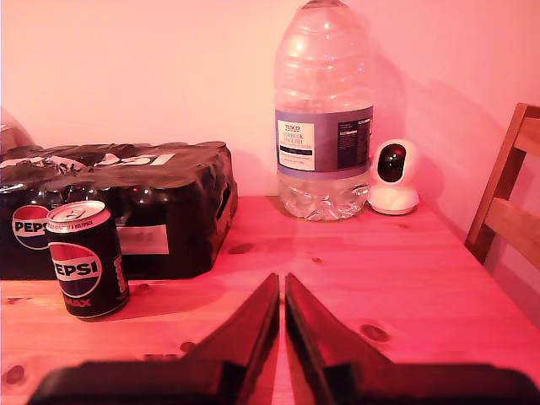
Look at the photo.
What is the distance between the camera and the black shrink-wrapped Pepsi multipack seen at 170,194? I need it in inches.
Looks like 17.3 inches.

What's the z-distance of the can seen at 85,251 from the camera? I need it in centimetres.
I'd estimate 37.7 centimetres.

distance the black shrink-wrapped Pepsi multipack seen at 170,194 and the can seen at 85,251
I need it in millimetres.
Roughly 107 millimetres in a straight line.

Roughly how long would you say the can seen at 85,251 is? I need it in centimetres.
Roughly 12.1 centimetres at its longest.

